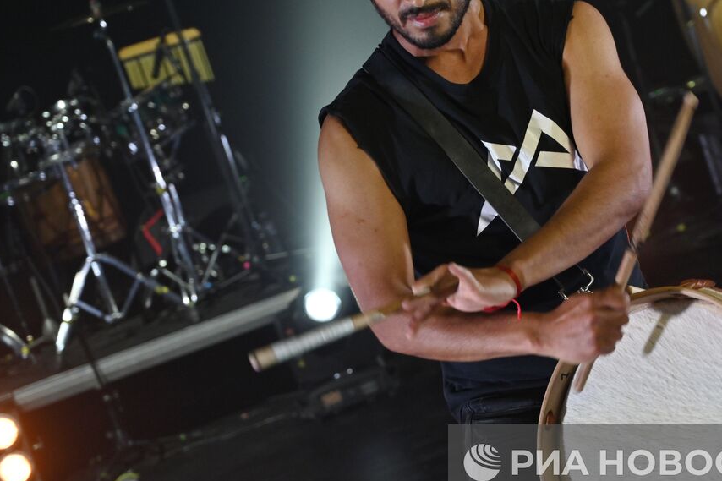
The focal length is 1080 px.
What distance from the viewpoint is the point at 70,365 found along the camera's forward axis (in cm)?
627

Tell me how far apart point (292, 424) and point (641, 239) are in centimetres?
421

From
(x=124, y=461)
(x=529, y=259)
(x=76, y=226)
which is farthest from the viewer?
(x=76, y=226)

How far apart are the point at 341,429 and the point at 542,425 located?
353 centimetres

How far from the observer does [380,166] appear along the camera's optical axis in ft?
6.79

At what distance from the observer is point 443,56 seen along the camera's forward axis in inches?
83.4

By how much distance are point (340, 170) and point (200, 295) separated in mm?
4857

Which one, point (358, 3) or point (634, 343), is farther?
point (358, 3)

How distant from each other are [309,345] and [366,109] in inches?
28.5

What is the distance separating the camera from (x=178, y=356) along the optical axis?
6236 mm

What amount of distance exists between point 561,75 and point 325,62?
6.41 metres

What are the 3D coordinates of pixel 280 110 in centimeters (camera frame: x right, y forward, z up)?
(-64, 868, 104)

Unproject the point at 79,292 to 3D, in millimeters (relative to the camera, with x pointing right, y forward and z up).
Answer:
(-1711, 6731, -312)

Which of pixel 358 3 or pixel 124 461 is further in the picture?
pixel 358 3

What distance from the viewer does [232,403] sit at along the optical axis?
6487mm

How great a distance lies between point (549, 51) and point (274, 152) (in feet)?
22.0

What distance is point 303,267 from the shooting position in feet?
21.6

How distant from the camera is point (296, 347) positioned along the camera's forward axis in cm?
155

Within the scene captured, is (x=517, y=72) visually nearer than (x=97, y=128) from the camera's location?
Yes

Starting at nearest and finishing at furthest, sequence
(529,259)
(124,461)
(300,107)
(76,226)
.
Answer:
(529,259), (124,461), (76,226), (300,107)

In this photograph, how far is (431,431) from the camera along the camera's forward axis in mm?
4888

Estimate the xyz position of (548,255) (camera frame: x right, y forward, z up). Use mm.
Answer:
(323, 1842, -26)

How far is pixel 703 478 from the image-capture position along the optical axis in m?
1.81
